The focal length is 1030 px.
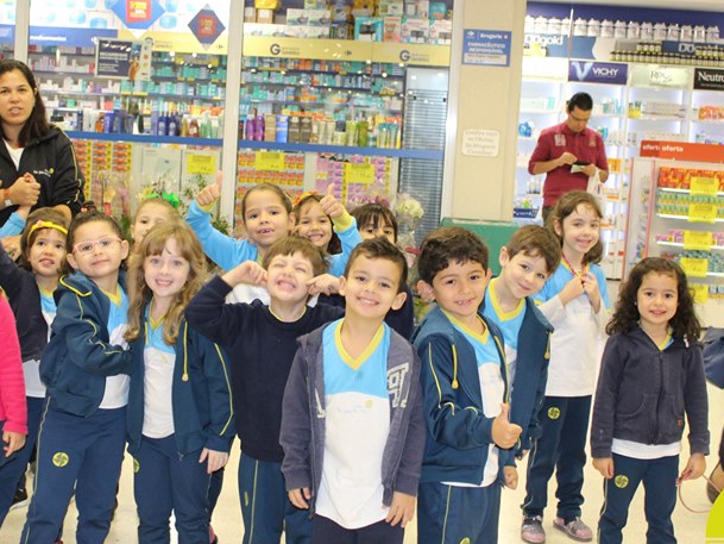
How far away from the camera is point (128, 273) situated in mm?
3120

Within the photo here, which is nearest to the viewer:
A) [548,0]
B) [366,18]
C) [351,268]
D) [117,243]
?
[351,268]

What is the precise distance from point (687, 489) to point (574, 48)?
27.3ft

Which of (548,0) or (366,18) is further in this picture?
(548,0)

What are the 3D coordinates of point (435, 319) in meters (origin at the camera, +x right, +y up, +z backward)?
(0.19, -0.13, -2.74)

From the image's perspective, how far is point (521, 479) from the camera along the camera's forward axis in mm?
4845

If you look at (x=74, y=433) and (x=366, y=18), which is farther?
(x=366, y=18)

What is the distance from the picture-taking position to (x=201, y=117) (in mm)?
7334

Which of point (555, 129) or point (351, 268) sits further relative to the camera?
point (555, 129)

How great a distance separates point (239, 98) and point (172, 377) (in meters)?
4.57

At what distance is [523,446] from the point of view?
2.99 metres

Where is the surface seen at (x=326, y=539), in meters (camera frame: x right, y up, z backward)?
(-0.09, -0.68, -2.64)

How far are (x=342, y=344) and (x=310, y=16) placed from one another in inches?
196

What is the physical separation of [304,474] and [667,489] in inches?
53.0

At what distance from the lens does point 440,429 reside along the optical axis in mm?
2613

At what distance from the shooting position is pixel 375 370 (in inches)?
103

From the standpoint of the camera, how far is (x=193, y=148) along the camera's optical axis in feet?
24.1

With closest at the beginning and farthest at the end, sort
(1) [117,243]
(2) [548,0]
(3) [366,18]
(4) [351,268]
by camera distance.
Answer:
(4) [351,268] < (1) [117,243] < (3) [366,18] < (2) [548,0]

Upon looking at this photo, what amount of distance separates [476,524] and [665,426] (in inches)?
36.2

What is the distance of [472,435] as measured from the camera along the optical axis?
101 inches

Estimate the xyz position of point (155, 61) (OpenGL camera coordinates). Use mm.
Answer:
(-1486, 1512, -7314)

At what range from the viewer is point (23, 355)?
341 cm

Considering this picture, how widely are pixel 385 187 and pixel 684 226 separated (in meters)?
3.26
